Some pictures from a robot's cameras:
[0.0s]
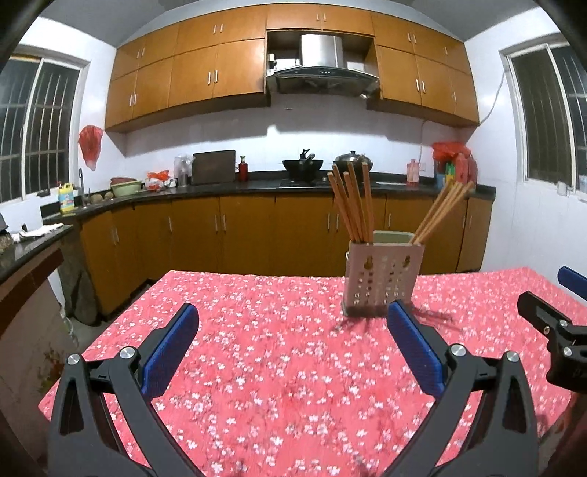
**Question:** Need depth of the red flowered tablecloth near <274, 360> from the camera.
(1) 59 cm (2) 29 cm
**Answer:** (2) 29 cm

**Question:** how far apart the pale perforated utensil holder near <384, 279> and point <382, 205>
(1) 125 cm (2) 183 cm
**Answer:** (1) 125 cm

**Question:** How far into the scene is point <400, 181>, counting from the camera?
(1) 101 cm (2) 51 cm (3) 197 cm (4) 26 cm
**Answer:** (3) 197 cm

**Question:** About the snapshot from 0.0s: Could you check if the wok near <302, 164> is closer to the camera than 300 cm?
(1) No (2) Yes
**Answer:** (2) Yes

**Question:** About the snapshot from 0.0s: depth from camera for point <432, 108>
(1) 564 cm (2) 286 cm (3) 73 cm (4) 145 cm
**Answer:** (4) 145 cm

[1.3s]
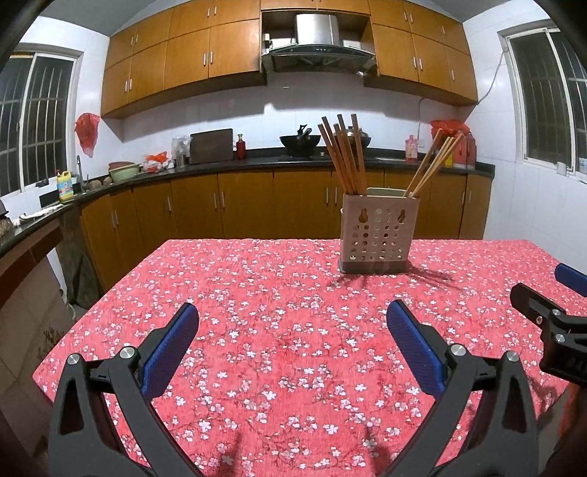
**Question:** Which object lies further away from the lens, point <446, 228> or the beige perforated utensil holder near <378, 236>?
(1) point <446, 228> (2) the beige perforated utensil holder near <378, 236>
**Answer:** (1) point <446, 228>

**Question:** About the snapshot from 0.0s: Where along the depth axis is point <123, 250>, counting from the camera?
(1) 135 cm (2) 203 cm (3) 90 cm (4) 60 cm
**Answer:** (1) 135 cm

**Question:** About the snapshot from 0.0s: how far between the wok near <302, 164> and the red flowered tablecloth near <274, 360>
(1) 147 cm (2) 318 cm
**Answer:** (1) 147 cm

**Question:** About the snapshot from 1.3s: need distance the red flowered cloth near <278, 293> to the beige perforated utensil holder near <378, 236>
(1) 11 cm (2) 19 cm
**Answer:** (2) 19 cm

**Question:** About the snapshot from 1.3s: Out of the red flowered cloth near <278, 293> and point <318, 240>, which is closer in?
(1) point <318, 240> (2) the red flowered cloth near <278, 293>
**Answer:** (2) the red flowered cloth near <278, 293>

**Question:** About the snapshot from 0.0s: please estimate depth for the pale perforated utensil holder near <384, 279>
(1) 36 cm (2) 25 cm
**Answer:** (1) 36 cm

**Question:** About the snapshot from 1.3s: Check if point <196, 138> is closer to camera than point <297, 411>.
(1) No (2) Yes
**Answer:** (1) No

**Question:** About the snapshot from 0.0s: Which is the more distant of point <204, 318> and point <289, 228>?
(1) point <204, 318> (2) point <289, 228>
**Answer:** (2) point <289, 228>

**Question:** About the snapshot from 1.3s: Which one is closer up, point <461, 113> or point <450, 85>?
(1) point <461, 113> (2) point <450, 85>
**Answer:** (2) point <450, 85>

